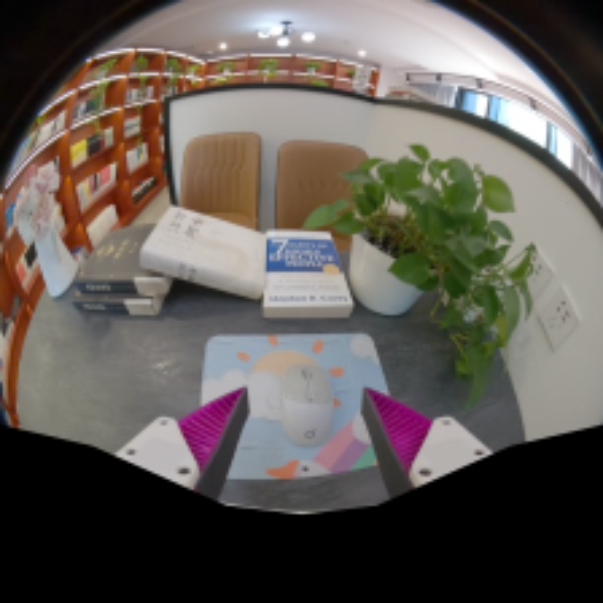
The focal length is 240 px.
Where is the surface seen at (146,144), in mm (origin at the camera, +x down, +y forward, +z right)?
(-1924, 1870, -1908)

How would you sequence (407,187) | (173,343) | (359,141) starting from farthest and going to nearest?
1. (359,141)
2. (173,343)
3. (407,187)

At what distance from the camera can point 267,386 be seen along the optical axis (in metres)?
0.293

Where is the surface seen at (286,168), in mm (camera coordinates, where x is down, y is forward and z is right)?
(-503, 793, -58)

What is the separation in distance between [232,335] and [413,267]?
263 millimetres

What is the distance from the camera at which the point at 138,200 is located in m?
1.963

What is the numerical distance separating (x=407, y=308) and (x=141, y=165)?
9.801 ft

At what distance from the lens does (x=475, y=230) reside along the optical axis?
232 millimetres

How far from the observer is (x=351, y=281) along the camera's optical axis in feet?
1.329

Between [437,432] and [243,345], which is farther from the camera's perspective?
[243,345]

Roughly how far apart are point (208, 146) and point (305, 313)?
3.408 ft

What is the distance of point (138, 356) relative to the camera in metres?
0.291

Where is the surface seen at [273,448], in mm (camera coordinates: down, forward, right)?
(175, 238, -34)

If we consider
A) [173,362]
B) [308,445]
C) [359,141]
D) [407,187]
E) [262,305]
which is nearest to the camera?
[407,187]

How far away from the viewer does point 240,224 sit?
3.490 feet

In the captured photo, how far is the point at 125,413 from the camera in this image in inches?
8.94

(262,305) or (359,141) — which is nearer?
(262,305)

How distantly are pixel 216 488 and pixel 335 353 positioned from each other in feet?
0.915

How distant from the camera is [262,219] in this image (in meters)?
1.362

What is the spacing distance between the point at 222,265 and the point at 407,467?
352 millimetres

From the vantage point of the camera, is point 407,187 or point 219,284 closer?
point 407,187

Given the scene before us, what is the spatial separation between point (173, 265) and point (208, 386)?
18.4 centimetres

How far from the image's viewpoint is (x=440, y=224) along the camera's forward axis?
0.171 meters
